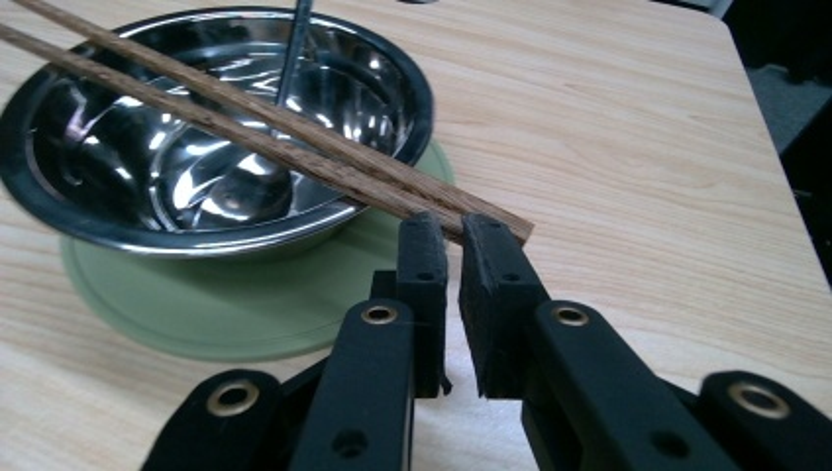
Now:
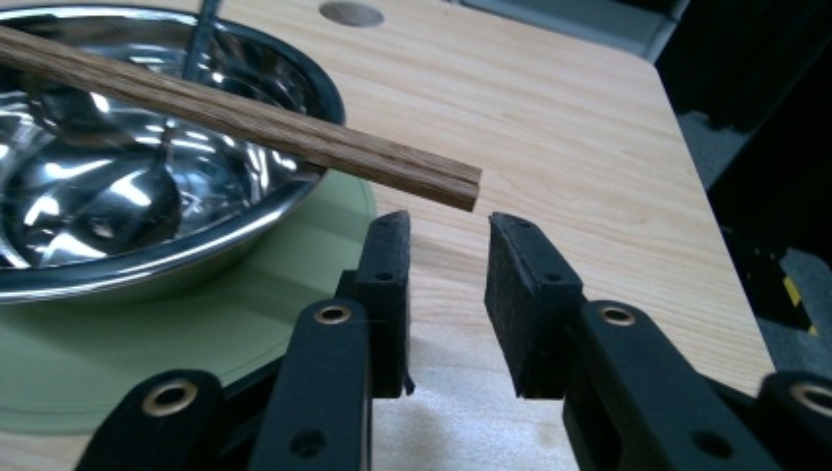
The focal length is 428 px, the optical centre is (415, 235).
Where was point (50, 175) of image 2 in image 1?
[189, 153]
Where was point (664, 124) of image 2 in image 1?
[734, 85]
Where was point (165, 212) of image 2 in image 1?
[278, 188]
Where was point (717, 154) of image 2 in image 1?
[796, 110]
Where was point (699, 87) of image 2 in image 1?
[778, 36]
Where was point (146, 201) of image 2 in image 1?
[263, 177]
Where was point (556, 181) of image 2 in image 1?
[621, 149]
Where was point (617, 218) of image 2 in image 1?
[682, 183]
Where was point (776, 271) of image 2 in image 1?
out of view
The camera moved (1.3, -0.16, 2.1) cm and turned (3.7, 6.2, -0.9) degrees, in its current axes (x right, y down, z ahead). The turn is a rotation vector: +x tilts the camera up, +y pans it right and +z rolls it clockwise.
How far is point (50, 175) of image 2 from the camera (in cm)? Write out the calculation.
Match in image 1: (189, 153)
Lens distortion: small
Without the rotation = (189, 153) rotated by (-3.7, -6.2, 0.9) degrees = (130, 173)
Disparity in x = 130 - 50 = 80 px
Pixels from centre = 130 - 415 = -285 px
Depth = (focal length · move right - pixels from centre · move ahead) / disparity = (428 · 1.3 - (-285) · 2.1) / 80 = (556.4 - (-598.5)) / 80 = 1154.9 / 80 = 14.4 cm
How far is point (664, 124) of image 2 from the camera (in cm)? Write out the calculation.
Match in image 1: (734, 85)
Lens distortion: small
Without the rotation = (734, 85) rotated by (-3.7, -6.2, 0.9) degrees = (664, 129)
Disparity in y = 129 - 124 = 5 px, too small to triangulate
Estimated depth ≈ 29.0 cm
